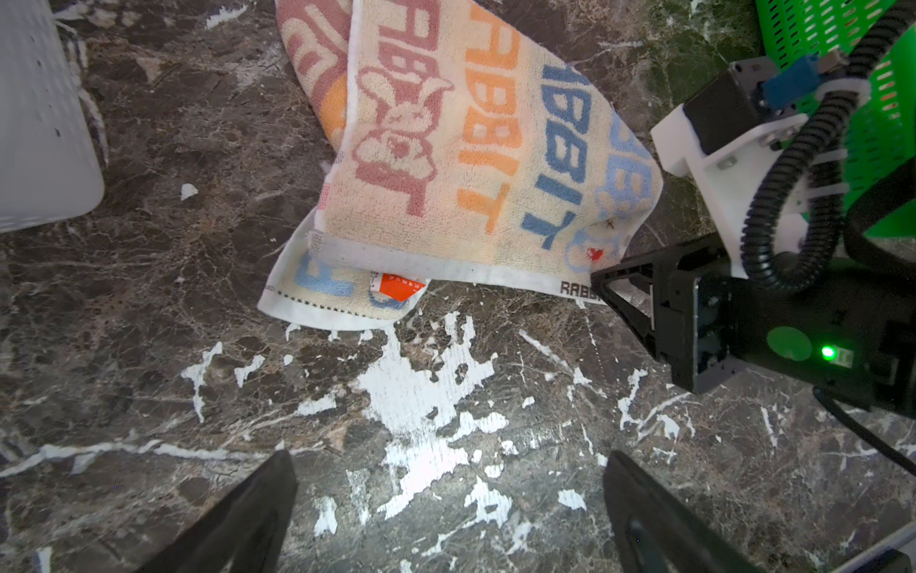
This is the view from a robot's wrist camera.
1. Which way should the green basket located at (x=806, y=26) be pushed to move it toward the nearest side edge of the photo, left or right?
right
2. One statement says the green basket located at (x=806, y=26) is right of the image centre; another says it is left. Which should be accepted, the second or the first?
the first
